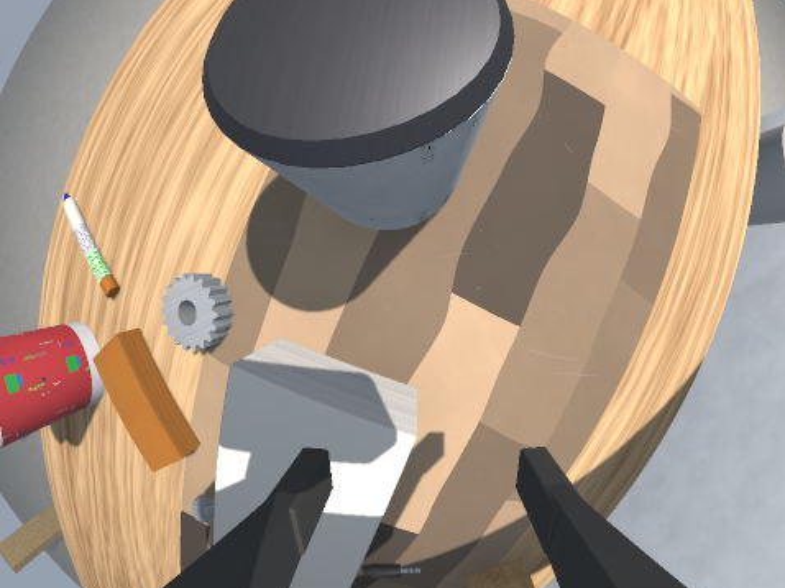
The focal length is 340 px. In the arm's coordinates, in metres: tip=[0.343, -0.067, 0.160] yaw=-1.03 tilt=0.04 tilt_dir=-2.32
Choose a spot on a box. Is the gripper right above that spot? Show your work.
Box: at (314, 413)
Going straight down, the gripper lands at: (422, 388)
Gap right in the image ≈ -0.040 m
Gap up in the image ≈ 0.010 m (as if seen from straight overhead; perspective puts the point's pixel below the landing spot)
Image right, in the arm's axes = (cos(yaw), sin(yaw)) = (cos(-1.03), sin(-1.03)) = (0.515, -0.857)
Image up, in the arm's axes = (-sin(yaw), cos(yaw)) = (0.857, 0.515)
Move = gap right × image right + gap up × image up = -0.040 × (0.515, -0.857) + 0.010 × (0.857, 0.515) = (-0.012, 0.039) m
Target = tip + move = (0.343, -0.067) + (-0.012, 0.039) = (0.331, -0.028) m
Length of the move = √((-0.012)² + 0.039²) = 0.041 m
Lined up (within 0.02 m)? 0.041 ≥ 0.02, so no
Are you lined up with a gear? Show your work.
Gear: at (207, 307)
Going straight down, the gripper lands at: (422, 388)
Gap right in the image ≈ -0.110 m
Gap up in the image ≈ 0.045 m
Image right, in the arm's axes = (cos(yaw), sin(yaw)) = (cos(-1.03), sin(-1.03)) = (0.515, -0.857)
Image up, in the arm's axes = (-sin(yaw), cos(yaw)) = (0.857, 0.515)
Move = gap right × image right + gap up × image up = -0.110 × (0.515, -0.857) + 0.045 × (0.857, 0.515) = (-0.018, 0.117) m
Target = tip + move = (0.343, -0.067) + (-0.018, 0.117) = (0.325, 0.050) m
Length of the move = √((-0.018)² + 0.117²) = 0.118 m
Lined up (within 0.02 m)? 0.118 ≥ 0.02, so no
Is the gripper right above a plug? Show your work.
Plug: at (386, 570)
Going straight down, the gripper lands at: (422, 388)
Gap right in the image ≈ -0.025 m
Gap up in the image ≈ -0.134 m
Image right, in the arm's axes = (cos(yaw), sin(yaw)) = (cos(-1.03), sin(-1.03)) = (0.515, -0.857)
Image up, in the arm's axes = (-sin(yaw), cos(yaw)) = (0.857, 0.515)
Move = gap right × image right + gap up × image up = -0.025 × (0.515, -0.857) + (-0.134) × (0.857, 0.515) = (-0.128, -0.048) m
Target = tip + move = (0.343, -0.067) + (-0.128, -0.048) = (0.215, -0.115) m
Length of the move = √((-0.128)² + (-0.048)²) = 0.137 m
Lined up (within 0.02 m)? 0.137 ≥ 0.02, so no
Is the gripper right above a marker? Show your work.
Marker: at (89, 248)
Going straight down, the gripper lands at: (422, 388)
Gap right in the image ≈ -0.233 m
Gap up in the image ≈ 0.088 m
Image right, in the arm's axes = (cos(yaw), sin(yaw)) = (cos(-1.03), sin(-1.03)) = (0.515, -0.857)
Image up, in the arm's axes = (-sin(yaw), cos(yaw)) = (0.857, 0.515)
Move = gap right × image right + gap up × image up = -0.233 × (0.515, -0.857) + 0.088 × (0.857, 0.515) = (-0.045, 0.245) m
Target = tip + move = (0.343, -0.067) + (-0.045, 0.245) = (0.298, 0.178) m
Length of the move = √((-0.045)² + 0.245²) = 0.249 m
Lined up (within 0.02 m)? 0.249 ≥ 0.02, so no
